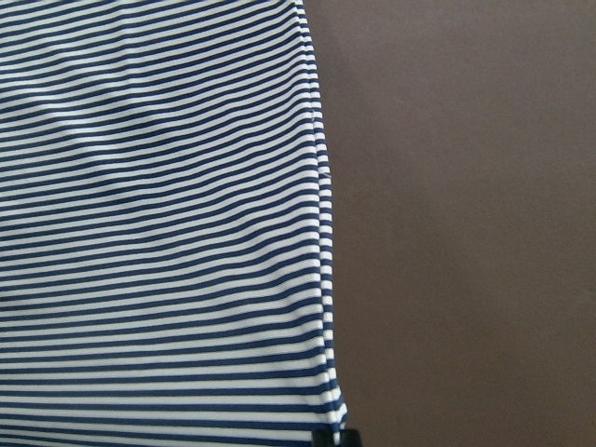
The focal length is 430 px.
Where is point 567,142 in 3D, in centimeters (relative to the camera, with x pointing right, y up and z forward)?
(14.0, 4.1, 22.4)

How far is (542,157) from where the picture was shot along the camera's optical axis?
225 millimetres

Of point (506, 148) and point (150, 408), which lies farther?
point (506, 148)

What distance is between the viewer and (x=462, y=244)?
0.752 feet

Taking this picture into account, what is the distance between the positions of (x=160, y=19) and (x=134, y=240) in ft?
0.441

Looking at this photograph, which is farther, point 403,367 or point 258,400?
point 403,367

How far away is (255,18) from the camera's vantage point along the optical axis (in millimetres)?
250

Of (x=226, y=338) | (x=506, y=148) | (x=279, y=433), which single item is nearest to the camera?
(x=279, y=433)

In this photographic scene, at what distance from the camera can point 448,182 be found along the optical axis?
232mm

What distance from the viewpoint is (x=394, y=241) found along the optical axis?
23.4 cm

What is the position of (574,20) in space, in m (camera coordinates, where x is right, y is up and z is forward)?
(0.145, 0.107, 0.226)

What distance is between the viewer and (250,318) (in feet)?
0.669

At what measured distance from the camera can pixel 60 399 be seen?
0.691 feet

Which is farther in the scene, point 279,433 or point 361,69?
point 361,69

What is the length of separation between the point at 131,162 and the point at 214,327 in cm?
10.8

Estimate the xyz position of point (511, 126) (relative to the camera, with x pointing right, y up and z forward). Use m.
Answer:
(0.113, 0.051, 0.228)

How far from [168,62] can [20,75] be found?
3.86 inches

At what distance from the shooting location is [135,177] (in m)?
0.244

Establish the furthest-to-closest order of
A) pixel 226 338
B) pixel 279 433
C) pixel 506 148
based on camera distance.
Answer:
1. pixel 506 148
2. pixel 226 338
3. pixel 279 433

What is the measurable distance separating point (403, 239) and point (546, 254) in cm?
7.2

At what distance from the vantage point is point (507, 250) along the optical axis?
0.741 ft

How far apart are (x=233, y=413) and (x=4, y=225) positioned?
0.175 meters

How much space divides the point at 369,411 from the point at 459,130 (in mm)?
159
